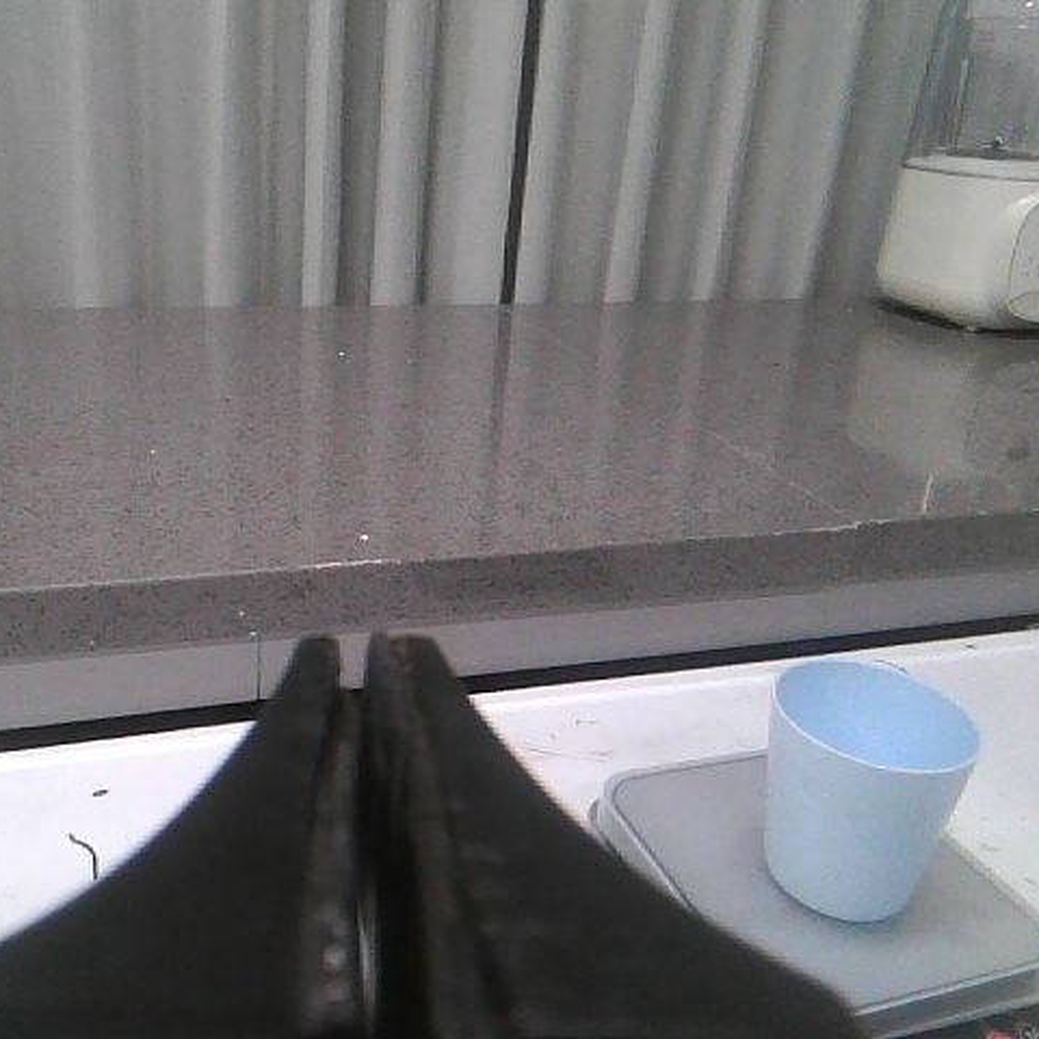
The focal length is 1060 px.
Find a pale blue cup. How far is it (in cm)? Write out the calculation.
Location: (849, 821)
Endpoints: (798, 900), (898, 670)
Span in the image = √((898 - 798)² + (900 - 670)²) = 251 px
Physical span ≈ 10.3 cm
Depth = focal length · physical span / span in the image = 1060 · 10.3 / 251 = 43.5 cm
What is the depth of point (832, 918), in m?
0.429
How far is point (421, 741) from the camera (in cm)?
9.5
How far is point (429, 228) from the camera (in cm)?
121.5
